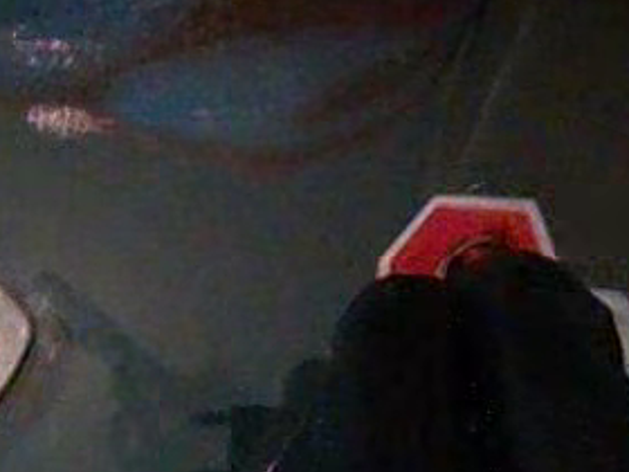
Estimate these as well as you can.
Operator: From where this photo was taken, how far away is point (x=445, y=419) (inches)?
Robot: 2.7 inches, roughly.
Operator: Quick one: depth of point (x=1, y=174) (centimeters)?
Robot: I'd say 14.0 centimeters.
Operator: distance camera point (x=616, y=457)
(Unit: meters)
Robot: Estimated at 0.063 meters.
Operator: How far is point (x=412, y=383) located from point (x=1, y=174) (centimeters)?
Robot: It comes to 9.0 centimeters.
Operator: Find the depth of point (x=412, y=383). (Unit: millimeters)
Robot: It's 71 millimeters away.
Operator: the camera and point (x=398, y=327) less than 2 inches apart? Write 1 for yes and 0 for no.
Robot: 0
